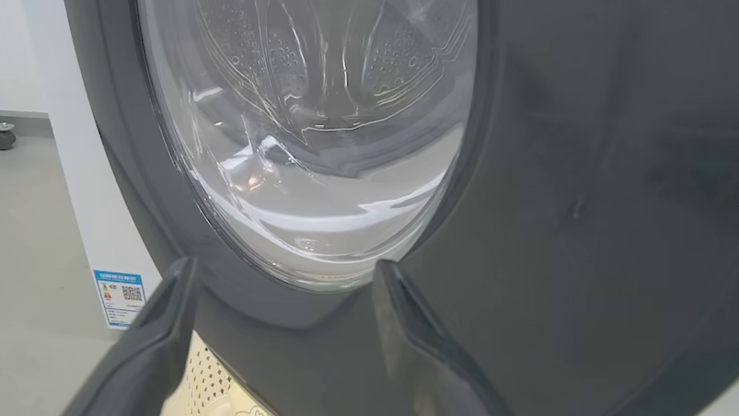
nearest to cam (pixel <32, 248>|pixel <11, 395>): Pixel <11, 395>.
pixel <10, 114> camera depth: 104.3 cm.
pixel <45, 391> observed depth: 51.7 cm.
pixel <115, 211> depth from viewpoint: 47.2 cm.
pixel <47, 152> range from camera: 102.0 cm.
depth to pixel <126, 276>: 52.9 cm.
